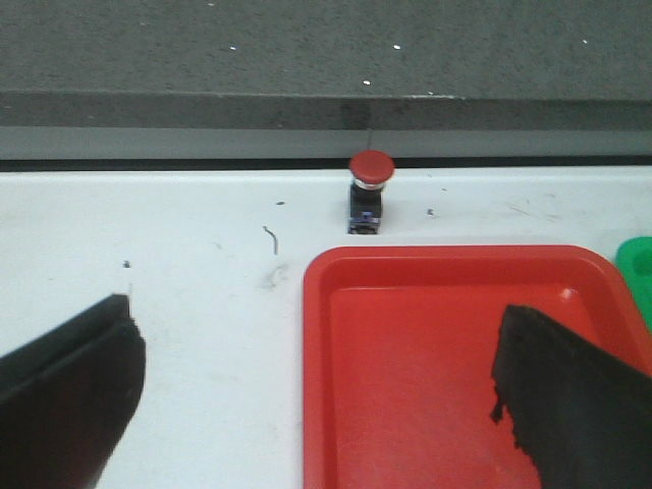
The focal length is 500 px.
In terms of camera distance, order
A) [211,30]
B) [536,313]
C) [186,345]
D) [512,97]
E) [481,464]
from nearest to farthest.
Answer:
1. [536,313]
2. [481,464]
3. [186,345]
4. [512,97]
5. [211,30]

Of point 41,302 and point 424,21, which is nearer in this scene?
point 41,302

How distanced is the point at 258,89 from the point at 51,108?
0.181 metres

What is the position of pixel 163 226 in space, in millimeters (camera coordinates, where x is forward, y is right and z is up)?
(460, -150, -4)

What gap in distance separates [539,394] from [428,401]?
0.984 ft

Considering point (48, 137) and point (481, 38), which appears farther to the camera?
point (481, 38)

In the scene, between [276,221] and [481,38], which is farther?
[481,38]

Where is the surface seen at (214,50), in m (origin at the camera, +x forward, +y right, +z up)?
(0.474, -0.106, 0.162)

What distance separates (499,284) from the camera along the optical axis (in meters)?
0.430

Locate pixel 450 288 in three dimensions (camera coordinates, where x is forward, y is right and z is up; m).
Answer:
(0.428, 0.106, -0.057)

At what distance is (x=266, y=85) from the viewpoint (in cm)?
44.6

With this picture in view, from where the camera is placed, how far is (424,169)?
0.525 metres

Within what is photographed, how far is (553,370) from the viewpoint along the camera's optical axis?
0.082 meters

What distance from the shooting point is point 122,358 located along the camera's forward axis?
86 millimetres

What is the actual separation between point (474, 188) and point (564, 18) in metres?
0.214

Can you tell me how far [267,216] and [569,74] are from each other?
0.316 meters

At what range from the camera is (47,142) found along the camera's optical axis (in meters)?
0.476

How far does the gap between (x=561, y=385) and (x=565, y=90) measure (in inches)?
17.57

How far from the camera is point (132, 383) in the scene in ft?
0.291

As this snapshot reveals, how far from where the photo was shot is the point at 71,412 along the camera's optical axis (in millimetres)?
74

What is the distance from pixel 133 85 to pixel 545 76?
1.228ft

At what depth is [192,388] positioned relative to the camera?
0.366m

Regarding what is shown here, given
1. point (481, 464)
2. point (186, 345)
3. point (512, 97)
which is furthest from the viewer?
point (512, 97)
